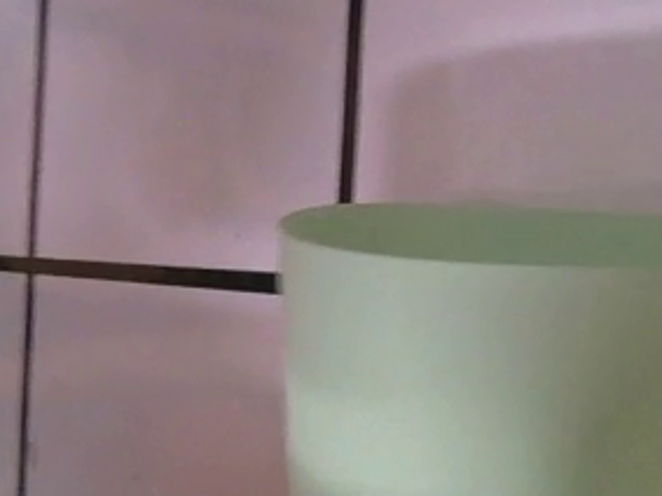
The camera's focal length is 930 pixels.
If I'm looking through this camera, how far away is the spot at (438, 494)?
Estimated at 4.9 inches.
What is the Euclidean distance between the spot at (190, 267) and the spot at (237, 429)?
That's roughly 1.3 inches.
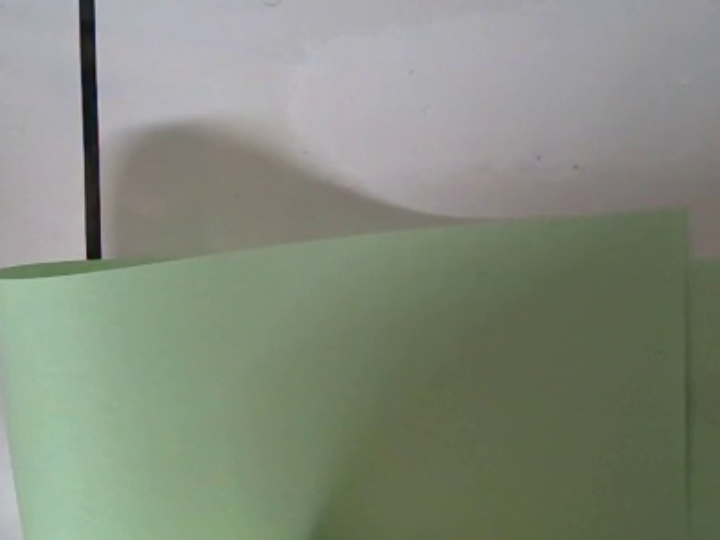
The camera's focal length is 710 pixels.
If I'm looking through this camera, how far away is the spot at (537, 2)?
Estimated at 3.0 inches.
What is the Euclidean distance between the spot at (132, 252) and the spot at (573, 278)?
That's roughly 2.7 inches.
